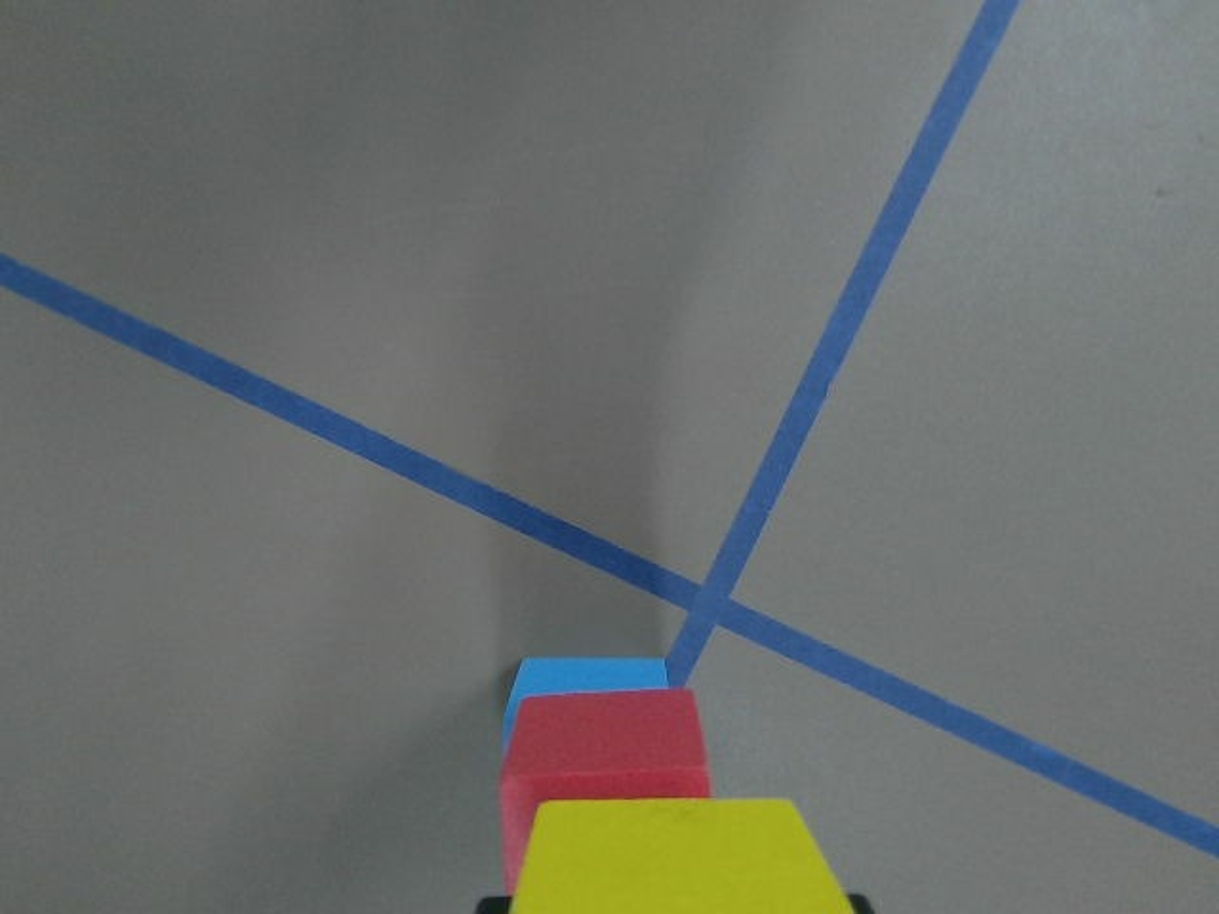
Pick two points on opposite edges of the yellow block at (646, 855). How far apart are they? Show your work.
Actual size ~ 4.9 cm
Endpoints: (526, 855), (821, 855)
Size in pixels = 821 - 526 = 295 px
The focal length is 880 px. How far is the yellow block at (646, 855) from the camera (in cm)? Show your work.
Distance from the camera = focal length * actual size / size in pixels = 880 * 4.9 / 295 = 14.6 cm
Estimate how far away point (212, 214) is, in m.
0.289
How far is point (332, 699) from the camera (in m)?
0.307
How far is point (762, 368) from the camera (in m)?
0.293
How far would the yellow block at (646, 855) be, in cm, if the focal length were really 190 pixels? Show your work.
Distance from the camera = focal length * actual size / size in pixels = 190 * 4.9 / 295 = 3.2 cm
